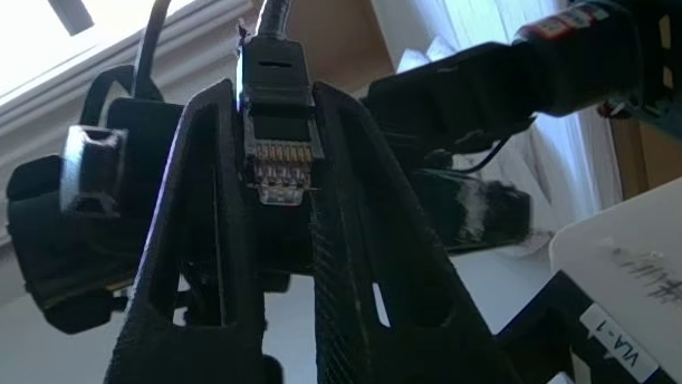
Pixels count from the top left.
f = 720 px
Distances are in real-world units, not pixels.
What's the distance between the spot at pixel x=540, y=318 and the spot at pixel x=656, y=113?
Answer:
The straight-line distance between the spot at pixel x=540, y=318 and the spot at pixel x=656, y=113 is 39 centimetres.
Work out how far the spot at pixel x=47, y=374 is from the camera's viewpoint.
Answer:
Along the camera's viewing axis, the spot at pixel x=47, y=374 is 269 centimetres out.
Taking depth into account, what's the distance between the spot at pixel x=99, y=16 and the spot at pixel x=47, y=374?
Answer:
A straight line from the spot at pixel x=99, y=16 to the spot at pixel x=47, y=374 would be 146 centimetres long.
